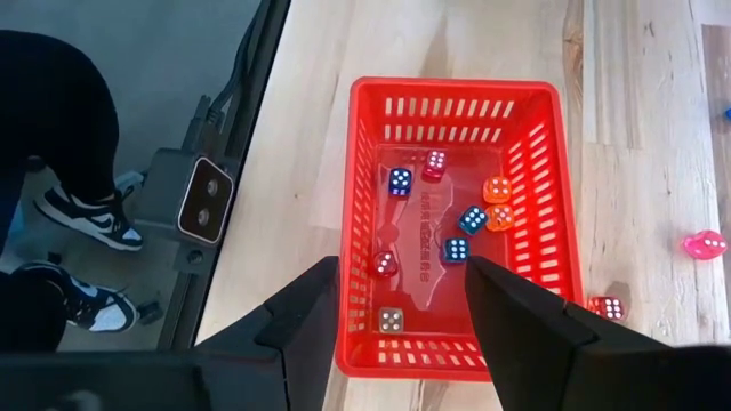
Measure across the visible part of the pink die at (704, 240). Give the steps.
Physical size ≈ 1.9 cm
Edges: (704, 230), (704, 260)
Apparent size = 260 − 230 = 30 px
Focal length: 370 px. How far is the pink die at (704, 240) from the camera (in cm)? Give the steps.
Distance from the camera = focal length × physical size ÷ apparent size = 370 × 1.9 ÷ 30 = 23.4 cm
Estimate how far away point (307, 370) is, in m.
0.071
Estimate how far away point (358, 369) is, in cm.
16.4
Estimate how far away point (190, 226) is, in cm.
20.0
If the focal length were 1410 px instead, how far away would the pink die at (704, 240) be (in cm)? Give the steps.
Distance from the camera = focal length × physical size ÷ apparent size = 1410 × 1.9 ÷ 30 = 89.3 cm
